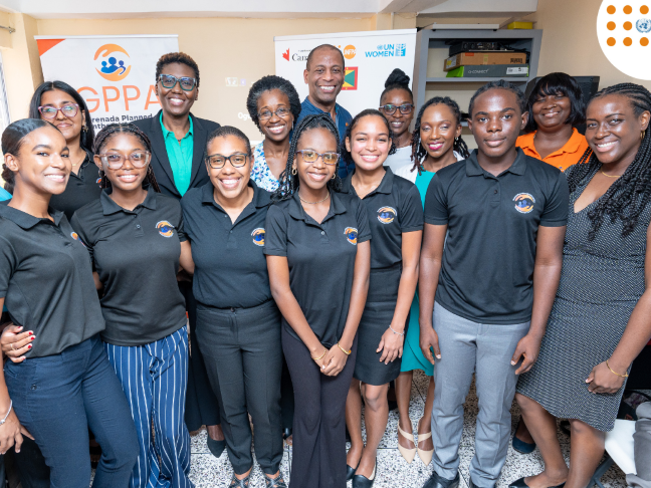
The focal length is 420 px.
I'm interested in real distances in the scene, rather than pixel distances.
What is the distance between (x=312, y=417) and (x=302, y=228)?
82 cm

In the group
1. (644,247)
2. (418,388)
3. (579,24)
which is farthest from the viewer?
(579,24)

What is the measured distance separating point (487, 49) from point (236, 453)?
4514mm

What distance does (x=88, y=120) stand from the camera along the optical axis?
211 cm

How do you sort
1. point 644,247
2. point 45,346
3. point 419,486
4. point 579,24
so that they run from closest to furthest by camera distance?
point 45,346
point 644,247
point 419,486
point 579,24

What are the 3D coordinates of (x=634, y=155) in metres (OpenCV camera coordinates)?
(1.22, -0.36, 1.79)

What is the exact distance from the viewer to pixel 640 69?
319 centimetres

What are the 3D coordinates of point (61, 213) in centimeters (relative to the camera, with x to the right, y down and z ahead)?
(-102, -12, 152)

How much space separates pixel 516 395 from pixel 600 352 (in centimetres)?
47

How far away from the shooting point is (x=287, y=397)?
7.83ft

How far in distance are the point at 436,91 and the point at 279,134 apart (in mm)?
3708

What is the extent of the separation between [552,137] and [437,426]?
1786 mm

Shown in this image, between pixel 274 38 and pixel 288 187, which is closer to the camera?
pixel 288 187

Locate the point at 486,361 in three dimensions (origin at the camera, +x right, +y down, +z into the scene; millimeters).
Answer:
(704, 522, 1920)

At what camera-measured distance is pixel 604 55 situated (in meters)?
3.72

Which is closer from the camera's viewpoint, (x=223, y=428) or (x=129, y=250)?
(x=129, y=250)

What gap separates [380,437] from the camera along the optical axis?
2.16m

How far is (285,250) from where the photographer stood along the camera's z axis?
167cm

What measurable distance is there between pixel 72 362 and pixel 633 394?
2.95 meters

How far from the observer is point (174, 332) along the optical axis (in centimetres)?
176

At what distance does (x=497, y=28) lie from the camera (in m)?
4.58

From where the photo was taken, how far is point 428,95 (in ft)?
16.9

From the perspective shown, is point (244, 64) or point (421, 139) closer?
point (421, 139)
